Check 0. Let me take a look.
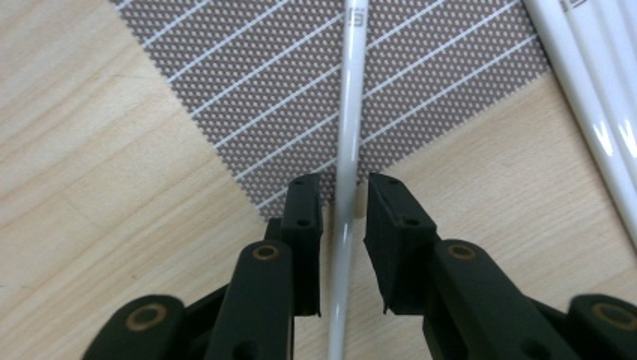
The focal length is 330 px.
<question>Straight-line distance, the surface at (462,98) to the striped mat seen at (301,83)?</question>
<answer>about 0.054 m</answer>
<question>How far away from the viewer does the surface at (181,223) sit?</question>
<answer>about 0.116 m</answer>
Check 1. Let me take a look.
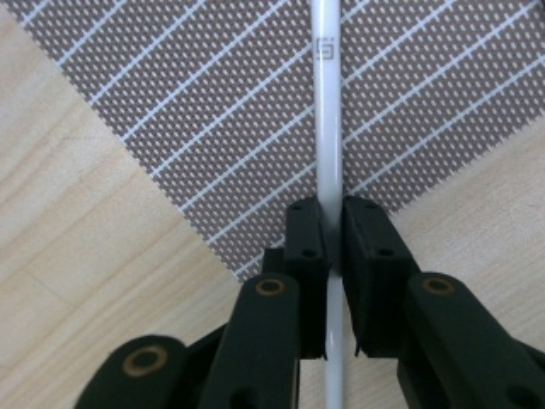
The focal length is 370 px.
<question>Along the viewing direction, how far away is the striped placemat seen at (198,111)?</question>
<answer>about 0.103 m</answer>
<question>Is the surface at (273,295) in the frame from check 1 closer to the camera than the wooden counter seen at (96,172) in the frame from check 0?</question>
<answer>yes</answer>
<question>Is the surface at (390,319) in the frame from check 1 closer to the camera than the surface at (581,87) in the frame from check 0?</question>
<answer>yes</answer>
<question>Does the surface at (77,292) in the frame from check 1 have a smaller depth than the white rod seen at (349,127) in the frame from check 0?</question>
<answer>no</answer>
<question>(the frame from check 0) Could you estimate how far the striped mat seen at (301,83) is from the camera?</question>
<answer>about 0.106 m</answer>
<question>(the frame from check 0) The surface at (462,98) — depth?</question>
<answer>about 0.109 m</answer>
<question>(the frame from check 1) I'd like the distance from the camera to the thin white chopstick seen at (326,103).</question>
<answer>about 0.094 m</answer>
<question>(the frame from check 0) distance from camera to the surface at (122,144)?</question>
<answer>about 0.109 m</answer>
